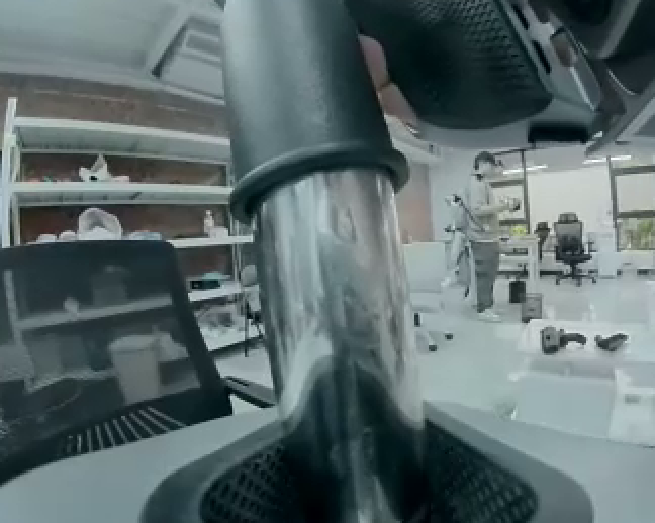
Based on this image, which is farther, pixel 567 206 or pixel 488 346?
pixel 567 206

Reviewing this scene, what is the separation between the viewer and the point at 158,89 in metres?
2.726

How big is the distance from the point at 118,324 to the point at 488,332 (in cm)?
306.7

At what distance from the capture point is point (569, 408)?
103.1 centimetres

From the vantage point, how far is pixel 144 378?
0.565 m

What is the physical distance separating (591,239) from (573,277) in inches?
33.93

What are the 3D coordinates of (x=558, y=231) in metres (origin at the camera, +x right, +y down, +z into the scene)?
(4.081, -0.534, 4.548)

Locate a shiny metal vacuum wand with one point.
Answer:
(348, 392)

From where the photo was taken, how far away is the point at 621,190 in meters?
4.340

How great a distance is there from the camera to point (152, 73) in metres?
2.626

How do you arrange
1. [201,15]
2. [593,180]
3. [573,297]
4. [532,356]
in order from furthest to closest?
[593,180], [573,297], [201,15], [532,356]

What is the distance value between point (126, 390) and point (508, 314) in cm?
375.2

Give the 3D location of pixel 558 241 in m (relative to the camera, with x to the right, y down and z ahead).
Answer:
(4.096, -0.353, 4.574)

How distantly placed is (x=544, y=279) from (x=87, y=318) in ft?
20.832

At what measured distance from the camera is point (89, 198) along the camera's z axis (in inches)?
88.85

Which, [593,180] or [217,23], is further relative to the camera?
[593,180]

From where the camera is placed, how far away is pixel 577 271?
453.8cm

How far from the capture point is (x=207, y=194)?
2.687m
